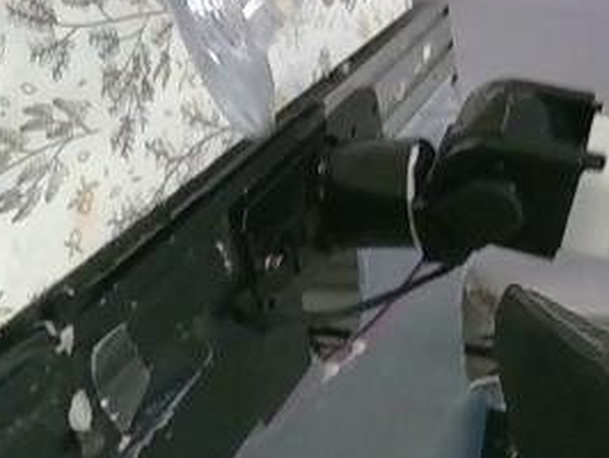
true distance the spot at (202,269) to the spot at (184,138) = 6.1 cm
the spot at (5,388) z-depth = 30.0 cm
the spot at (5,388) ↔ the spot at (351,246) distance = 25.4 cm
